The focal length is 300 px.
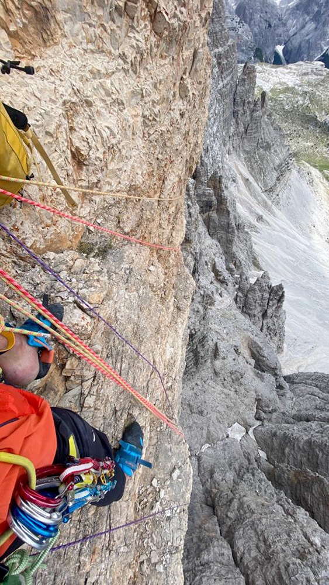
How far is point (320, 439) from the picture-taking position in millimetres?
9094

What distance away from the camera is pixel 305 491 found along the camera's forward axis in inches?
300

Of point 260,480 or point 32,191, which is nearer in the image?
point 32,191

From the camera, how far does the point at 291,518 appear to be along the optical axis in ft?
20.7

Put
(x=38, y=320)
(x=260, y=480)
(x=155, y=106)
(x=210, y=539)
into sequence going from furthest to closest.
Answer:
(x=260, y=480), (x=210, y=539), (x=155, y=106), (x=38, y=320)

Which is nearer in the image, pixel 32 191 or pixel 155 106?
pixel 32 191

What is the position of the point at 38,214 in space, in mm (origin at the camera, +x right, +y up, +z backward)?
(-1454, 892, -3438)

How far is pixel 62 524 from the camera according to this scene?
122 inches

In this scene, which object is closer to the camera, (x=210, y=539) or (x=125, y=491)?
(x=125, y=491)

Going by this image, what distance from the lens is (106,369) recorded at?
3.57 meters

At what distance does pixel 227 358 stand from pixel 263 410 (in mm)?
2672

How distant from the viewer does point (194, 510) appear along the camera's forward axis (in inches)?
288

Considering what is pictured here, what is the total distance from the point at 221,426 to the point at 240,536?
16.5ft

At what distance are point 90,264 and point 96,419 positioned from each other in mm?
1923

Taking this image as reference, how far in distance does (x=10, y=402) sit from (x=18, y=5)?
153 inches

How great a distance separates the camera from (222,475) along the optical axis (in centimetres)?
837

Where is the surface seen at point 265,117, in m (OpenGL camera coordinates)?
(15.04, 25.96, -44.41)

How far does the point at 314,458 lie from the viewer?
898 cm

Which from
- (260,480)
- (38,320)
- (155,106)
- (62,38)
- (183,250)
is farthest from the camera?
(183,250)

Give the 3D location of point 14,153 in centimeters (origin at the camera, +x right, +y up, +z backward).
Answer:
(-122, 113, -243)

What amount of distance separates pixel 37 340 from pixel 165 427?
289cm

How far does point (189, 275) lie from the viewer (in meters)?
7.53

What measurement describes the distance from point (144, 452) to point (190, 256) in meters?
8.80
